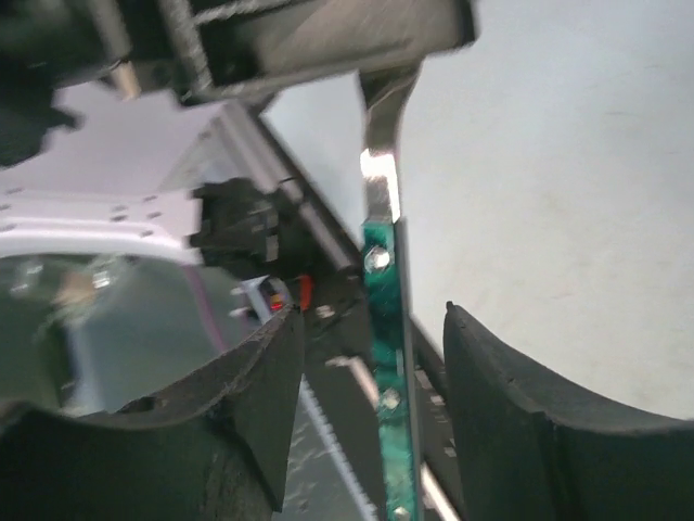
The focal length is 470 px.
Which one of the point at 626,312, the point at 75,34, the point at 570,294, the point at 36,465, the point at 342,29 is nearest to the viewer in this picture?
the point at 36,465

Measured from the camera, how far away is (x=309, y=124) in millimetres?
617

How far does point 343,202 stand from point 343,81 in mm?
166

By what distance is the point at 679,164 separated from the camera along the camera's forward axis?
35.2cm

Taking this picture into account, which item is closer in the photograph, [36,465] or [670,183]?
[36,465]

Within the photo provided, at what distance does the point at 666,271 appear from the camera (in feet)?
1.121

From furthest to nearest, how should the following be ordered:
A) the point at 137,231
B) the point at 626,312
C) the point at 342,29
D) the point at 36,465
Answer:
1. the point at 137,231
2. the point at 626,312
3. the point at 342,29
4. the point at 36,465

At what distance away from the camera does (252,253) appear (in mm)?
446

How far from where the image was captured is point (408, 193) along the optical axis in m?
0.499

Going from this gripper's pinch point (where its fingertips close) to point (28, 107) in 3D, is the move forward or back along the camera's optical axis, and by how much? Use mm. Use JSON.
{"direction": "forward", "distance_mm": 82}

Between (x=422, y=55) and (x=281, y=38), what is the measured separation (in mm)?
46

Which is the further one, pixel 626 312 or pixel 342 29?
pixel 626 312

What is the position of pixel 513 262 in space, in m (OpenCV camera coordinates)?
(0.152, 0.001, 0.415)

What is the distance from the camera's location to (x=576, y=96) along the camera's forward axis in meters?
0.414

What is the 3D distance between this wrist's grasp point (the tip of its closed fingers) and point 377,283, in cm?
1.3

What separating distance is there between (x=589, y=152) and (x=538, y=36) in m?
0.141

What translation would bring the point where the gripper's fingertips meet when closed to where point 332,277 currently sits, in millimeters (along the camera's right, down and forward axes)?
(-24, 2, 378)

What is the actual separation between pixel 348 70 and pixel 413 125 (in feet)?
1.310

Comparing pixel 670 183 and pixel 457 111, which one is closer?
pixel 670 183

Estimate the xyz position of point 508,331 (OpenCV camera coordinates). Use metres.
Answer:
(0.143, 0.063, 0.404)

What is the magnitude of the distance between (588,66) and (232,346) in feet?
1.640

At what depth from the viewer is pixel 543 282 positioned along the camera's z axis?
39.4 centimetres

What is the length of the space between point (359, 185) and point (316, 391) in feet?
0.773

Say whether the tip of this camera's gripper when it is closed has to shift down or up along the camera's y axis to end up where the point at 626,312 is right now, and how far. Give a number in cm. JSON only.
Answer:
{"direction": "down", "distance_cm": 2.4}

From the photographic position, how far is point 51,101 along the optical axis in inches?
9.39

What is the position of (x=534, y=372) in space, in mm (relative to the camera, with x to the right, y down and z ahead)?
(37, 22, 90)

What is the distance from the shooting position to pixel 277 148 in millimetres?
643
